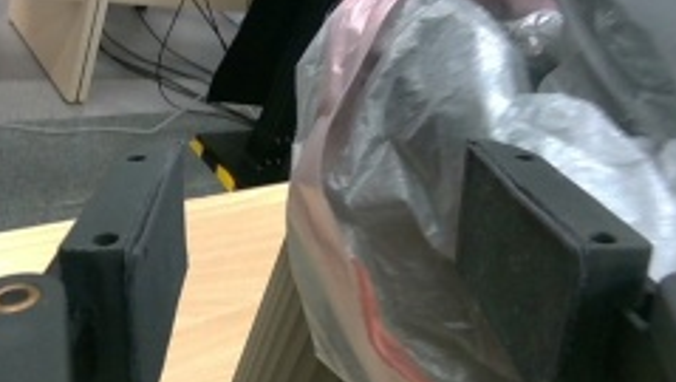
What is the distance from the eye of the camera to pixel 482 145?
0.325 feet

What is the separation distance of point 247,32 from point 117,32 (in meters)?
0.752

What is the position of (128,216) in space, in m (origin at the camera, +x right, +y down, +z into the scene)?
(-0.027, 0.003, 0.078)

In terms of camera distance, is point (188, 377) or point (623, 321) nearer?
point (623, 321)

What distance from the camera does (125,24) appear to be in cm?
210.0

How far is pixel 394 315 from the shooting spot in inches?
5.48

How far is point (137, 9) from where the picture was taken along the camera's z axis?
2.113 m

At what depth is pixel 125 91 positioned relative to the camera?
1891mm

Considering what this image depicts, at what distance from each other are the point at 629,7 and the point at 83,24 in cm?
167.7

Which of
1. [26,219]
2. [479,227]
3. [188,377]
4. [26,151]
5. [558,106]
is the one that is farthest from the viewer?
[26,151]

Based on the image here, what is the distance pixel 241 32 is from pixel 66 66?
0.545 m

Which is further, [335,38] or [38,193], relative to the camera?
[38,193]

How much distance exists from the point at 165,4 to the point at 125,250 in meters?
1.774

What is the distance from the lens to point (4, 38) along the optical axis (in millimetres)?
1856

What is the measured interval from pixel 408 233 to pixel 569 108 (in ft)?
0.137

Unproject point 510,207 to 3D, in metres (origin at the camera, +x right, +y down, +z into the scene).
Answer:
(0.024, 0.002, 0.088)

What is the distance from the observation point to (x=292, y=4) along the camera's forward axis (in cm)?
157.4

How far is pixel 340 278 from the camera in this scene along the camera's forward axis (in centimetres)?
14.5

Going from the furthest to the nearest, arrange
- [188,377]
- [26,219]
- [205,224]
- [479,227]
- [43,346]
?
[26,219] > [205,224] > [188,377] > [479,227] > [43,346]

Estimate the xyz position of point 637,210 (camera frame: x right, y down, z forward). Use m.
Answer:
(0.046, 0.003, 0.100)

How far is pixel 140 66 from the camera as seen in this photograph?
6.773ft

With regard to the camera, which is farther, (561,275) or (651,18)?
(651,18)

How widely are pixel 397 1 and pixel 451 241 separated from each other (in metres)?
0.065
